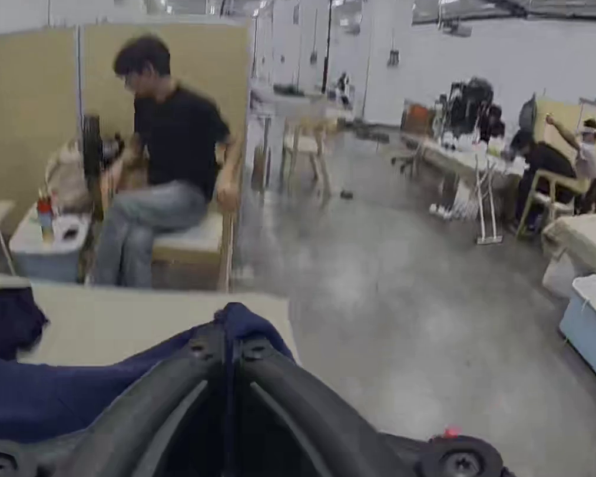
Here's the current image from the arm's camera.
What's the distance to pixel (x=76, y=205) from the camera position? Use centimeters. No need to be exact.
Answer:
It's roughly 161 cm from the lens.
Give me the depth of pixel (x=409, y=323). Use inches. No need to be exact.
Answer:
I'd say 71 in.
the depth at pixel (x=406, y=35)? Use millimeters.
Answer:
Approximately 6535 mm.
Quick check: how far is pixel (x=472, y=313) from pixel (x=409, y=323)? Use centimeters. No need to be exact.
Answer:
I'd say 47 cm.
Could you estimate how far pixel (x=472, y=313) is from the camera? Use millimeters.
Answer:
The depth is 1920 mm.
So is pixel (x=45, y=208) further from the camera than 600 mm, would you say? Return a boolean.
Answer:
true
